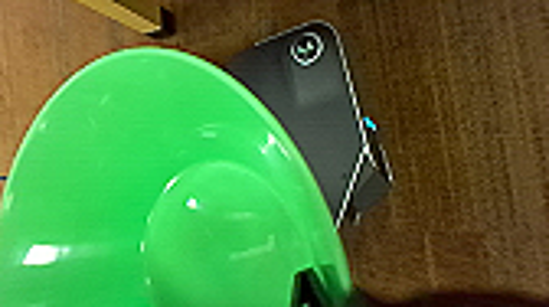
Question: I want to know how far point (83, 164) is from the camera.
Options: 0.08 m | 0.12 m | 0.18 m | 0.05 m
Answer: 0.18 m

Question: Now find how far point (148, 53) is from point (334, 191).
Options: 0.23 m | 0.37 m | 0.57 m
Answer: 0.37 m

Question: How long would a straight line from point (145, 177) to point (223, 194) be?
Options: 0.02 m | 0.05 m | 0.03 m | 0.01 m
Answer: 0.05 m

Question: What's the range from the camera to point (223, 194)?
Options: 0.18 m | 0.37 m | 0.09 m
Answer: 0.18 m

Question: From the camera, how far is point (148, 53)?
Options: 0.15 m | 0.10 m
Answer: 0.15 m

Question: Depth reading at point (145, 177)?
Options: 0.33 m | 0.19 m | 0.06 m | 0.11 m
Answer: 0.19 m

